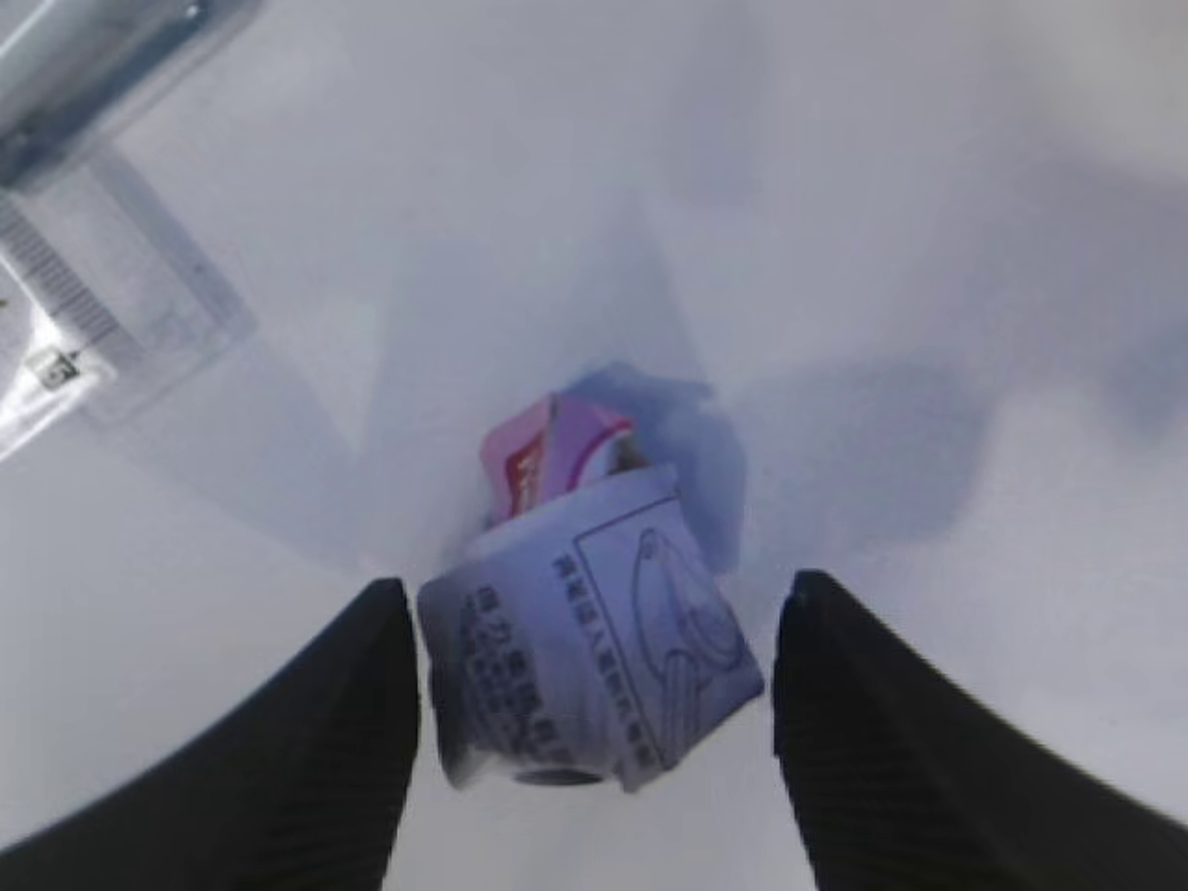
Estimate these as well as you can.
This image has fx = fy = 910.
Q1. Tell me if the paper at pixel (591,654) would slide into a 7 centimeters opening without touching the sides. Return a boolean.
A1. true

